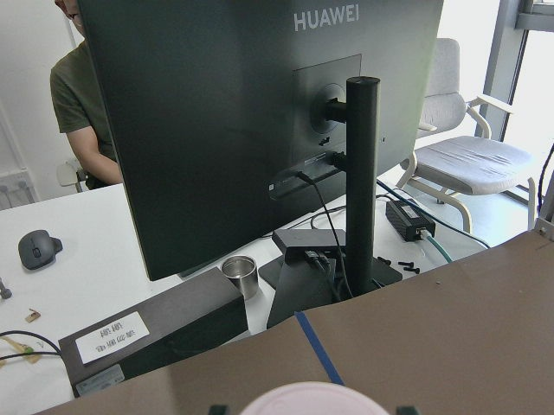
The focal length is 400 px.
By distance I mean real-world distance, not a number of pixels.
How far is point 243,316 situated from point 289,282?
0.086 metres

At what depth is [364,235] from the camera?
1.780 ft

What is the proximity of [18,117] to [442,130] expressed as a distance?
2.007 metres

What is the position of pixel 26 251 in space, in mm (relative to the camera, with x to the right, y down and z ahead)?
(-467, 84, 741)

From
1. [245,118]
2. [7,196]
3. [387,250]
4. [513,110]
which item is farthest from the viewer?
[7,196]

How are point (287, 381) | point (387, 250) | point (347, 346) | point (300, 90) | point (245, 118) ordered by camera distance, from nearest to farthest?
point (287, 381), point (347, 346), point (245, 118), point (300, 90), point (387, 250)

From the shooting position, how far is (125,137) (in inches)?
15.03

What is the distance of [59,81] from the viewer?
1.297m

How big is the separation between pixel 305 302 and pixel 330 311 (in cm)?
11.1

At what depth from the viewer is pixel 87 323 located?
0.616m

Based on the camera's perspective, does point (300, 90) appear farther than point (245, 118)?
Yes

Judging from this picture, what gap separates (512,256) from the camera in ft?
1.724

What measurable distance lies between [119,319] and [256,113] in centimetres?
32.3

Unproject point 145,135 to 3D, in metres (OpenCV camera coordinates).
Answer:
(-0.129, -0.069, 0.392)

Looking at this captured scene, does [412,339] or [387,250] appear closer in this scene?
[412,339]

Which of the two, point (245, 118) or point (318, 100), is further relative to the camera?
point (318, 100)

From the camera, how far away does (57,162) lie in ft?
6.796

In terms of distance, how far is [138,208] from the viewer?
426mm

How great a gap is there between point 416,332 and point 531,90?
2.117 metres

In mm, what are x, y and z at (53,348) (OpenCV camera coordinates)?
(-326, 207, 578)

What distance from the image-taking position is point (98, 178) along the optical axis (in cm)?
139.0

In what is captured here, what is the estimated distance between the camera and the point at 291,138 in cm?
50.6

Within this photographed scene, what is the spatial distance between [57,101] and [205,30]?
1.153m
